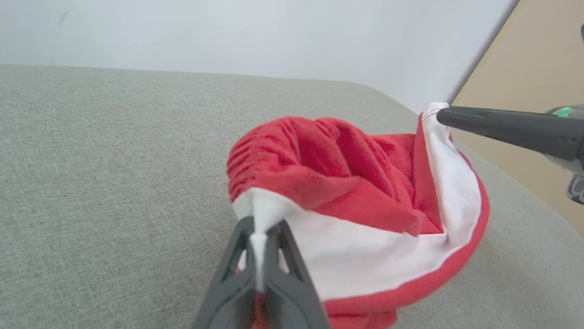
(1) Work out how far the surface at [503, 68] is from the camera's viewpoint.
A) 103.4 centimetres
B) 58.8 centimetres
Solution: A) 103.4 centimetres
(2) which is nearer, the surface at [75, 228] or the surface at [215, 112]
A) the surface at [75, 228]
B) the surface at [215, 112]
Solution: A) the surface at [75, 228]
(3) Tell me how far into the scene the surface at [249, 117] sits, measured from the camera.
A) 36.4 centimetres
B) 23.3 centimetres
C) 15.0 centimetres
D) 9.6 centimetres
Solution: A) 36.4 centimetres
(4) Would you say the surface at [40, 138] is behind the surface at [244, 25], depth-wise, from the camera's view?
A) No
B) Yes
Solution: A) No
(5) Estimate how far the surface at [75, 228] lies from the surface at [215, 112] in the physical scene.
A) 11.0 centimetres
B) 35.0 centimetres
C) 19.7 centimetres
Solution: C) 19.7 centimetres
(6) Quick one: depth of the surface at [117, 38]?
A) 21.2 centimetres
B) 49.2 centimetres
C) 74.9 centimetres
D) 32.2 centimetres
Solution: B) 49.2 centimetres
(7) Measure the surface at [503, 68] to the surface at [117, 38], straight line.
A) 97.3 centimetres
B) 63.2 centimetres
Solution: A) 97.3 centimetres
